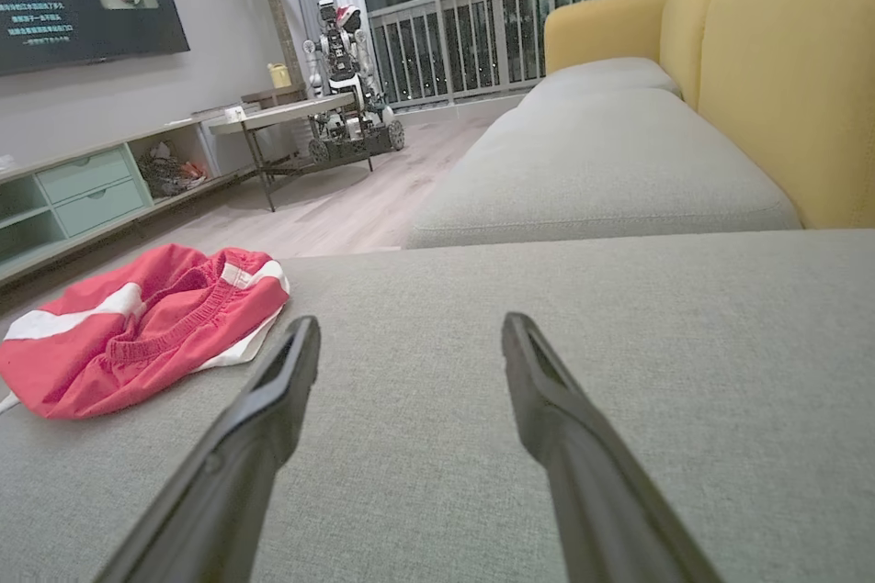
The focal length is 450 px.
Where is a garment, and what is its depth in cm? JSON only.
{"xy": [136, 327], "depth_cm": 42.8}
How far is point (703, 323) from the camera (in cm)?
30.5
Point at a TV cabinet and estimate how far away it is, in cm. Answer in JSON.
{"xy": [45, 207], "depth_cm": 191.0}
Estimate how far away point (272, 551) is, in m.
0.237
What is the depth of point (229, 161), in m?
2.788
